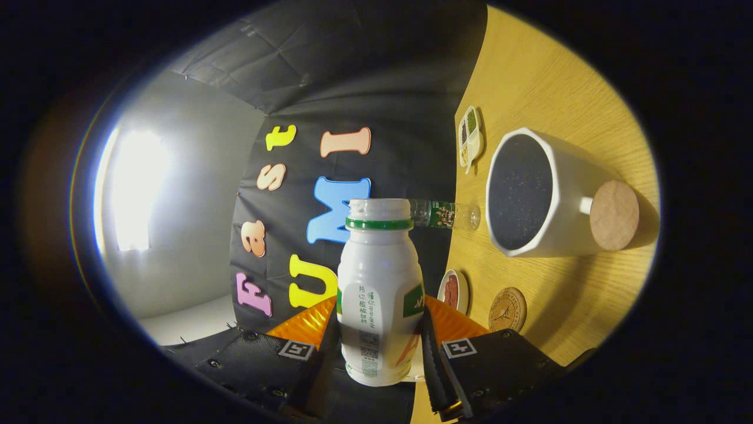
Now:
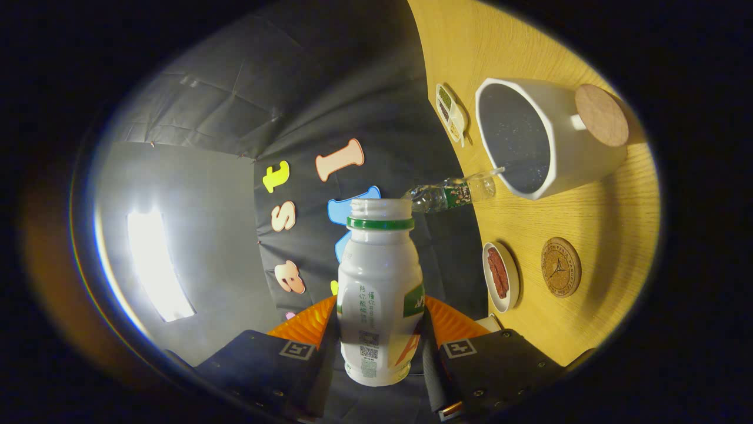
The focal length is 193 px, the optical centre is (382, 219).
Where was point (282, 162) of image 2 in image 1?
[291, 126]
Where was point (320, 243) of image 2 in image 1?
[297, 214]
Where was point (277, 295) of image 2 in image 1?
[235, 252]
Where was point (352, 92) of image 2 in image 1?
[388, 83]
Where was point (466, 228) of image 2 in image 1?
[436, 246]
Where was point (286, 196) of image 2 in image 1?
[281, 159]
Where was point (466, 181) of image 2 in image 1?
[455, 207]
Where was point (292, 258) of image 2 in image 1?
[264, 219]
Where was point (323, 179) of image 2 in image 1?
[323, 155]
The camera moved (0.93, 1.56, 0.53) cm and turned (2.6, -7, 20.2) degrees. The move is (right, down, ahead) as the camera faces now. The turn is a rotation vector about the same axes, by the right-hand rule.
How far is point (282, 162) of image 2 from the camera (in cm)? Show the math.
In image 1: (291, 126)
Lens distortion: too large to triangulate
Depth ≈ 109.6 cm
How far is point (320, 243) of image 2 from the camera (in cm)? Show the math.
In image 1: (297, 214)
Lens distortion: small
With the camera's turn undone = (297, 214) rotated by (-2.6, 7, -20.2) degrees = (328, 247)
Disparity in x = 328 - 320 = 8 px, too small to triangulate
Depth ≈ 95.5 cm
